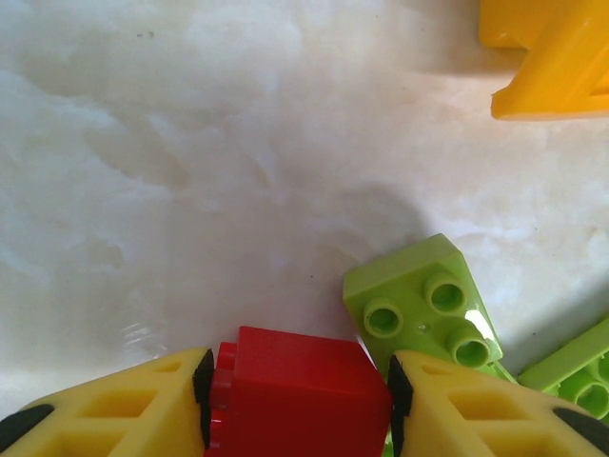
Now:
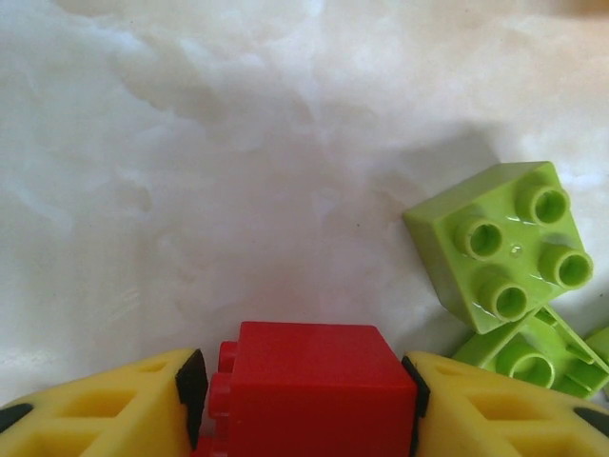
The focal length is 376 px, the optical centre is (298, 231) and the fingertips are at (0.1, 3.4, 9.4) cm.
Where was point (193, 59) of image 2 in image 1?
[161, 133]
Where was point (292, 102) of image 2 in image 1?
[250, 168]
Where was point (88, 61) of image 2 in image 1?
[65, 135]
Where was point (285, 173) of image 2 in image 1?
[245, 231]
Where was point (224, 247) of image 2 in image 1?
[190, 297]
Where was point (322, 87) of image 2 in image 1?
[277, 155]
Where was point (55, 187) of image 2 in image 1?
[34, 246]
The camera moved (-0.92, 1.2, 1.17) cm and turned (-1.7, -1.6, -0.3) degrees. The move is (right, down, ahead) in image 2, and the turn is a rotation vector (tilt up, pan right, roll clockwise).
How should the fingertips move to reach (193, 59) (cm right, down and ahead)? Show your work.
In image 1: (161, 133)
Lens distortion: small
With the camera's turn undone = (161, 133) rotated by (1.7, 1.6, 0.3) degrees = (172, 121)
Disparity in y = 121 - 59 = 62 px
Pixels from centre = 121 - 231 = -110 px
Depth = (focal length * move down - pixels from centre * move ahead) / disparity = (376 * 1.2 - (-110) * 1.17) / 62 = (451.2 - (-128.7)) / 62 = 579.9 / 62 = 9.4 cm
Right of the camera = (x - centre x) * depth / focal length = (193 - 298) * 9.4 / 376 = -2.6 cm
Down from the camera = (y - centre y) * depth / focal length = (59 - 231) * 9.4 / 376 = -4.3 cm
Offset = (right, down, depth) - fingertips = (-2.6, -4.3, 9.4) - (0.1, 3.4, 9.4) = (-2.7, -7.7, 0.0) cm
Between the fingers? no
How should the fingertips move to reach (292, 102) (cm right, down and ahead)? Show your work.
In image 1: (250, 168)
Lens distortion: small
With the camera's turn undone = (250, 168) rotated by (1.7, 1.6, 0.3) degrees = (261, 156)
Disparity in y = 156 - 102 = 54 px
Pixels from centre = 156 - 231 = -75 px
Depth = (focal length * move down - pixels from centre * move ahead) / disparity = (376 * 1.2 - (-75) * 1.17) / 54 = (451.2 - (-87.75)) / 54 = 538.95 / 54 = 10.0 cm
Right of the camera = (x - centre x) * depth / focal length = (292 - 298) * 10.0 / 376 = -0.2 cm
Down from the camera = (y - centre y) * depth / focal length = (102 - 231) * 10.0 / 376 = -3.4 cm
Offset = (right, down, depth) - fingertips = (-0.2, -3.4, 10.0) - (0.1, 3.4, 9.4) = (-0.3, -6.8, 0.6) cm
Between the fingers? no
